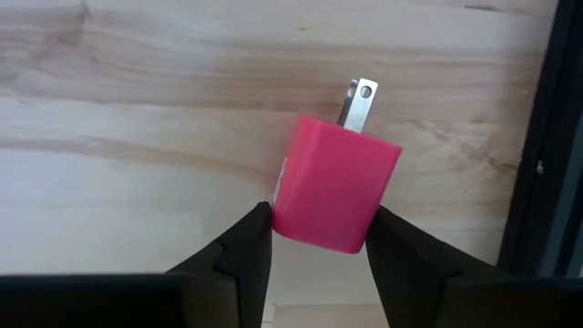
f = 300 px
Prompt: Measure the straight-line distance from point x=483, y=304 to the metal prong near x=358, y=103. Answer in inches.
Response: 2.6

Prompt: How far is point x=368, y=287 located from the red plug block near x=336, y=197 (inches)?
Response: 2.9

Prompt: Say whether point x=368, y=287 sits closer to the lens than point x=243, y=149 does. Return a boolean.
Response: false

